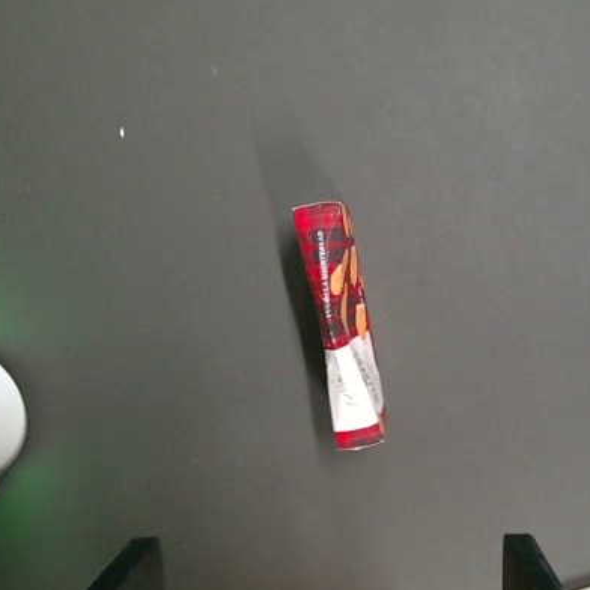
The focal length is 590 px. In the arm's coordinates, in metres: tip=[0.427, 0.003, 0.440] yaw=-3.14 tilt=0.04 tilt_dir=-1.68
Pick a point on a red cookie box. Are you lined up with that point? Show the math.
Red cookie box: at (349, 324)
Going straight down, the gripper lands at: (353, 365)
Error right in the image ≈ -0.004 m
Error up in the image ≈ 0.031 m
Image right, in the arm's axes = (cos(yaw), sin(yaw)) = (cos(-3.14), sin(-3.14)) = (-1.000, -0.002)
Image up, in the arm's axes = (-sin(yaw), cos(yaw)) = (0.002, -1.000)
Move = error right × image right + error up × image up = -0.004 × (-1.000, -0.002) + 0.031 × (0.002, -1.000) = (0.004, -0.031) m
Target = tip + move = (0.427, 0.003) + (0.004, -0.031) = (0.431, -0.028) m
Distance to move = √(0.004² + (-0.031)²) = 0.031 m
Lined up (within 0.02 m)? 0.031 ≥ 0.02, so no
